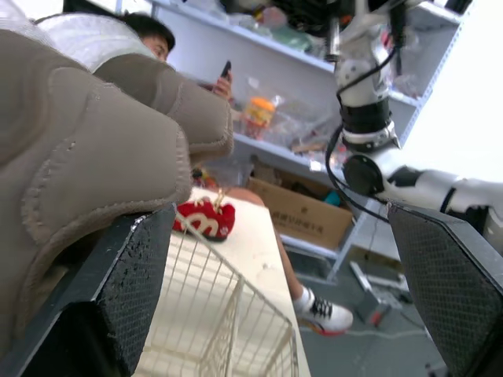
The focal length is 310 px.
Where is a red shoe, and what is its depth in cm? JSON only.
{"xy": [214, 219], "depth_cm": 56.7}
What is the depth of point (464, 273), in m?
0.066
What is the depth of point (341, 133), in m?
0.437
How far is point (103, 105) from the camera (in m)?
0.086
